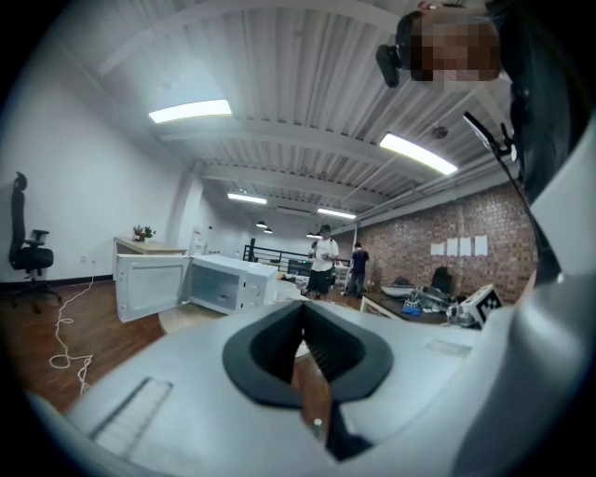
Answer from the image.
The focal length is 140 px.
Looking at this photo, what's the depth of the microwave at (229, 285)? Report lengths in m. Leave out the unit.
0.724

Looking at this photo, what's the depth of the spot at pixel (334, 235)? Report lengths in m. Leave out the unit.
5.834

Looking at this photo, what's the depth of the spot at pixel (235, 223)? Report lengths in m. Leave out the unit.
5.202

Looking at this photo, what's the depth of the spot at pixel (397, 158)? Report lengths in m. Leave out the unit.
1.875

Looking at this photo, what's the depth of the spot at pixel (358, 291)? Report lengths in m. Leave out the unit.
3.399

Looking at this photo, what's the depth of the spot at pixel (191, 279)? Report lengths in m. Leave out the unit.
0.598

